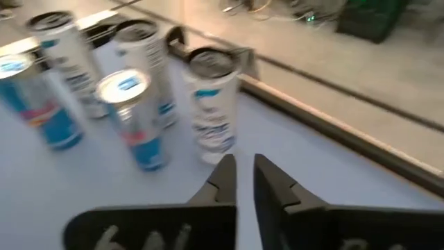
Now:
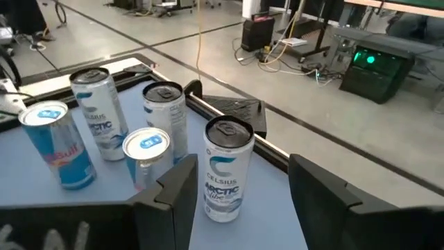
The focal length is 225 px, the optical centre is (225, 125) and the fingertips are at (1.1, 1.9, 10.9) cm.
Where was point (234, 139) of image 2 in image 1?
[216, 70]
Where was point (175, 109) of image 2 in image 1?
[151, 48]
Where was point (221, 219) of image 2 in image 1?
[215, 161]
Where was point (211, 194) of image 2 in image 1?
[201, 135]
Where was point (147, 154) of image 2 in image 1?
[124, 96]
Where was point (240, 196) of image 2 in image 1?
[232, 135]
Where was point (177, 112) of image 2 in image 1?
[154, 51]
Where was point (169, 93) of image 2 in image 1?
[142, 31]
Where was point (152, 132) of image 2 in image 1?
[129, 73]
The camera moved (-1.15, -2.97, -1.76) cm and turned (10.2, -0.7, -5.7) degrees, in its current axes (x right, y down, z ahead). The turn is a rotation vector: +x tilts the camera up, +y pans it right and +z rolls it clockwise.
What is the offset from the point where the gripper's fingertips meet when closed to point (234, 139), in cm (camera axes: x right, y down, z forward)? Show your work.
Match in image 1: (216, 70)
Lens distortion: small
Without the rotation = (216, 70) rotated by (-10.2, 0.7, 5.7) degrees = (222, 111)
Disparity in y = 111 − 139 = -28 px
Pixels from centre = 111 − 125 = -14 px
Depth = (focal length × move down − pixels from centre × move ahead) / disparity = (225 × (-2.97) − (-14) × (-1.76)) / (-28) = (-668.25 − 24.64) / (-28) = -692.89 / (-28) = 24.7 cm
Right of the camera = (x − centre x) × depth / focal length = (234 − 225) × 24.7 / 225 = 1.0 cm
Down from the camera = (y − centre y) × depth / focal length = (139 − 125) × 24.7 / 225 = 1.5 cm
From the fingertips = (right, down, depth) − fingertips = (1.0, 1.5, 24.7) − (1.1, 1.9, 10.9) = (-0.1, -0.4, 13.8) cm
Between the fingers? no
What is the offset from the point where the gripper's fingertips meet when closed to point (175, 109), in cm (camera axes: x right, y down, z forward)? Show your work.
Match in image 1: (151, 48)
Lens distortion: small
Without the rotation = (151, 48) rotated by (-10.2, 0.7, 5.7) degrees = (163, 84)
Disparity in y = 84 − 109 = -25 px
Pixels from centre = 84 − 125 = -41 px
Depth = (focal length × move down − pixels from centre × move ahead) / disparity = (225 × (-2.97) − (-41) × (-1.76)) / (-25) = (-668.25 − 72.16) / (-25) = -740.41 / (-25) = 29.6 cm
Right of the camera = (x − centre x) × depth / focal length = (175 − 225) × 29.6 / 225 = -6.6 cm
Down from the camera = (y − centre y) × depth / focal length = (109 − 125) × 29.6 / 225 = -2.1 cm
From the fingertips = (right, down, depth) − fingertips = (-6.6, -2.1, 29.6) − (1.1, 1.9, 10.9) = (-7.7, -4.0, 18.7) cm
Between the fingers? no
